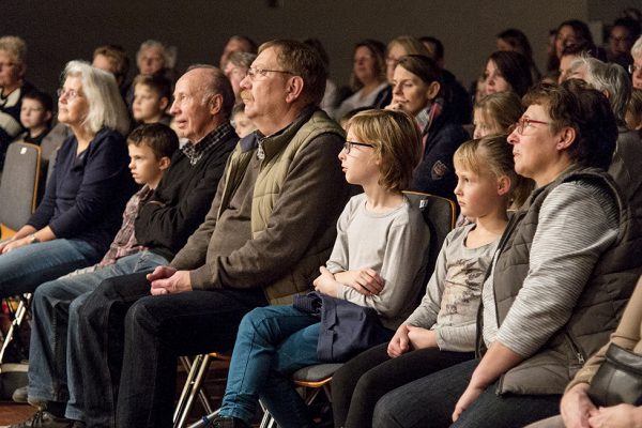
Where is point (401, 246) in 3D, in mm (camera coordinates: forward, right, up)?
(5646, 226, -91)

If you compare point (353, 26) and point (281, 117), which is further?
point (353, 26)

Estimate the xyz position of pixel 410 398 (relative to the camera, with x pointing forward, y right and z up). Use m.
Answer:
(4.72, 0.21, -0.43)

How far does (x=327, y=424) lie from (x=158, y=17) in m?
10.1

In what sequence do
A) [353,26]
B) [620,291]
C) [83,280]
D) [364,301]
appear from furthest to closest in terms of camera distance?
[353,26]
[83,280]
[364,301]
[620,291]

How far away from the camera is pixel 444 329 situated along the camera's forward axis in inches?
203

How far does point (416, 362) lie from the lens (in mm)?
5073

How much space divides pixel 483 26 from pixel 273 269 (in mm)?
8784

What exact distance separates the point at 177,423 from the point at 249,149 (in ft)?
3.12

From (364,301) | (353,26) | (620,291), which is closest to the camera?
(620,291)

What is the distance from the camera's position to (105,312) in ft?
21.9

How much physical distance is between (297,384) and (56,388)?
74.7 inches

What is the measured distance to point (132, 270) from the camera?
745 cm

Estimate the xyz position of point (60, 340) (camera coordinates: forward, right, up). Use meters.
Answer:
(7.49, -0.97, -0.47)

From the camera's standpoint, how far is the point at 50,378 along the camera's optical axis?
7.43 meters

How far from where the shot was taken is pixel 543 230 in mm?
4497

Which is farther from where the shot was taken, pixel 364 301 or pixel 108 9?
pixel 108 9

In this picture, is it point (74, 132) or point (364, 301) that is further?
point (74, 132)

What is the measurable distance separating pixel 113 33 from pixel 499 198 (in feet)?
35.4

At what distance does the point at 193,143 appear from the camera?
7.52m

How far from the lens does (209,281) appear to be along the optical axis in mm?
6429

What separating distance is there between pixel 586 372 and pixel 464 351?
0.98m

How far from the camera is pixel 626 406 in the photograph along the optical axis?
3.83 m
